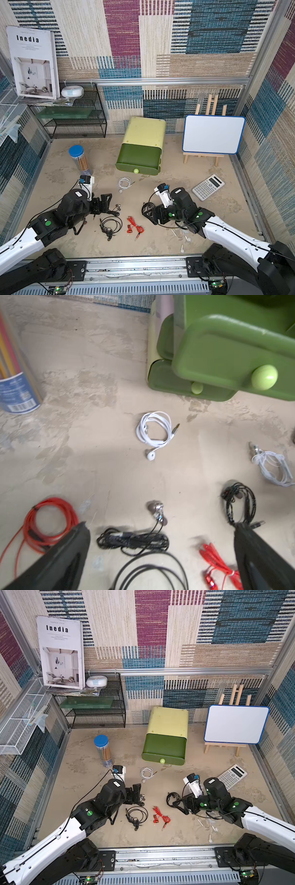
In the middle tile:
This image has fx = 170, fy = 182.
- How far forward must the end effector still travel before its fingertips come level with the red coil at <50, 524>? Tell me briefly.
- 3 inches forward.
- The red coil at <50, 524>: left or right of the hand? Tell me briefly.
- Pretty sure it's left.
